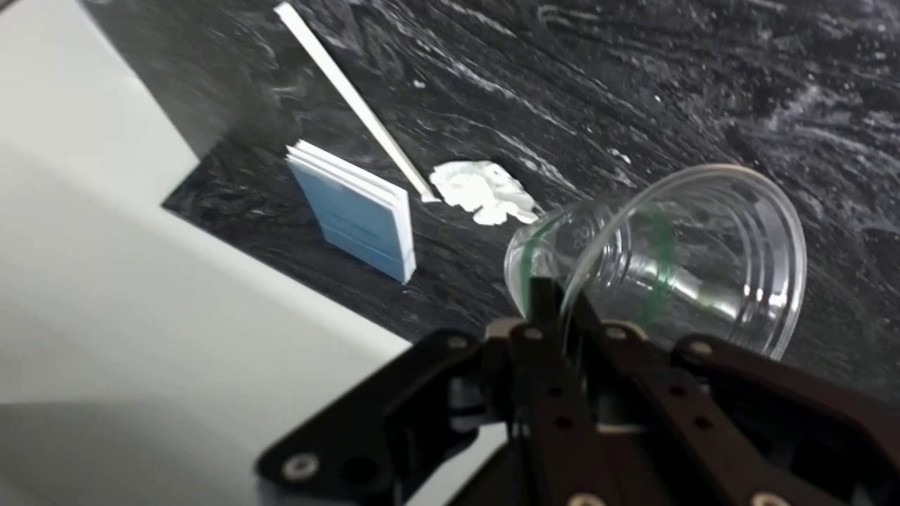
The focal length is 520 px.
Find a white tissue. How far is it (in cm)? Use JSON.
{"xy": [479, 188], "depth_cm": 46.5}
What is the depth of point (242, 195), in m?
0.868
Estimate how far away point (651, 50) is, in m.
0.301
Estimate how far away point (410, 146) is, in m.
0.521
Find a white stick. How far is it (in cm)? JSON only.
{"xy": [382, 139], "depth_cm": 52.4}
